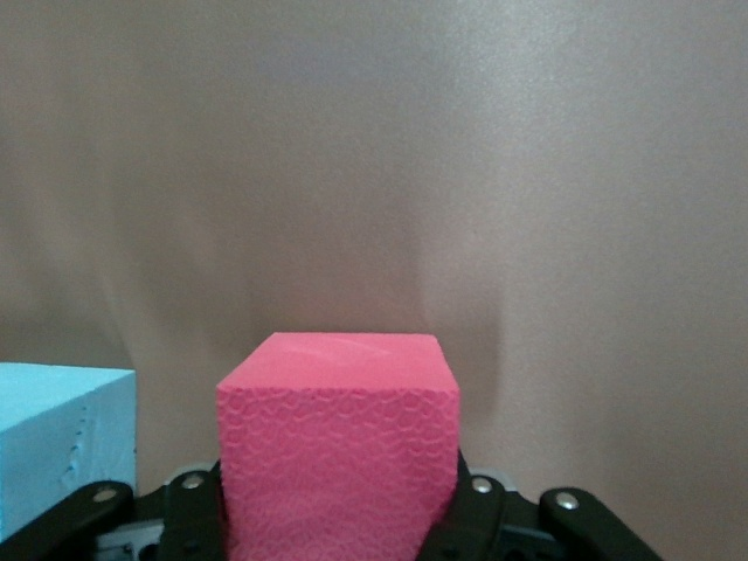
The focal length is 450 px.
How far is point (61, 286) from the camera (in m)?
0.18
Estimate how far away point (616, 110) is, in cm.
15.6
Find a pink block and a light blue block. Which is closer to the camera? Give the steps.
Pink block: pixel (339, 423), depth ≈ 9.9 cm
Light blue block: pixel (66, 415), depth ≈ 14.1 cm
Compare the depths: 9.9 < 14.1
Closer to the camera: pink block
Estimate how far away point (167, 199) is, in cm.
17.0
